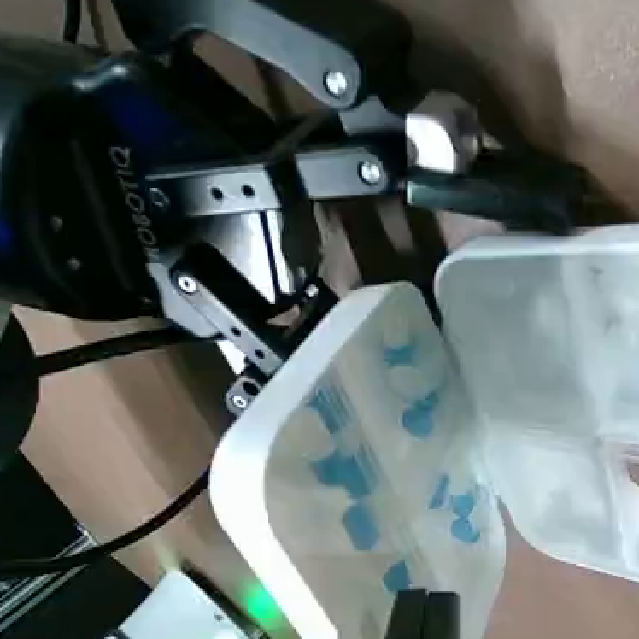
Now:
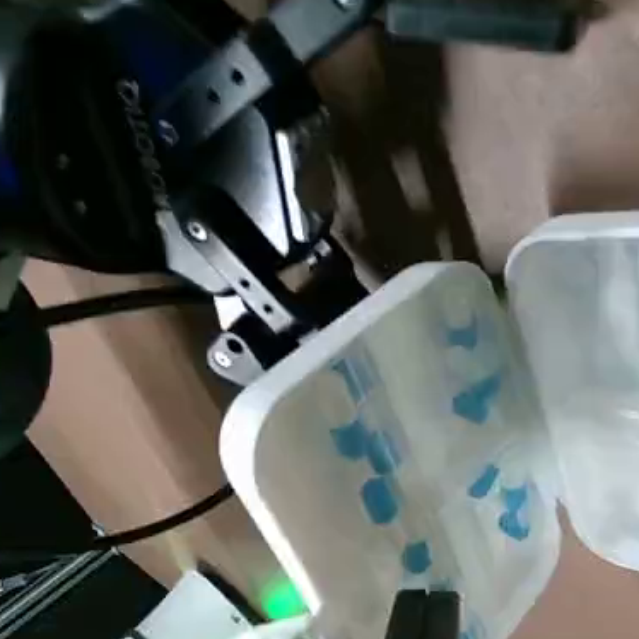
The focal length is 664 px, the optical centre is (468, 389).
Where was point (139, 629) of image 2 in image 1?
[122, 628]
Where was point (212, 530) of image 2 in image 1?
[193, 529]
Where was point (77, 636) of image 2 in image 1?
[61, 636]
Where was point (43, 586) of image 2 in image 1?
[27, 589]
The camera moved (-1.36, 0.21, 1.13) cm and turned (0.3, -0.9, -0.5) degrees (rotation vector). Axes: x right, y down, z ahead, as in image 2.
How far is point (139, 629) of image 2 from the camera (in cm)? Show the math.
Match in image 1: (122, 628)
Lens distortion: small
Corrected for the turn = (122, 628) rotated by (-0.3, 0.9, 0.5) degrees = (132, 627)
Disparity in x = 132 - 139 = -7 px, too small to triangulate
Depth by eye ~ 70.9 cm
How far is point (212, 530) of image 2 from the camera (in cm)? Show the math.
Match in image 1: (193, 529)
Lens distortion: small
Corrected for the turn = (193, 529) rotated by (-0.3, 0.9, 0.5) degrees = (204, 529)
Disparity in x = 204 - 212 = -8 px, too small to triangulate
Depth by eye ~ 62.7 cm
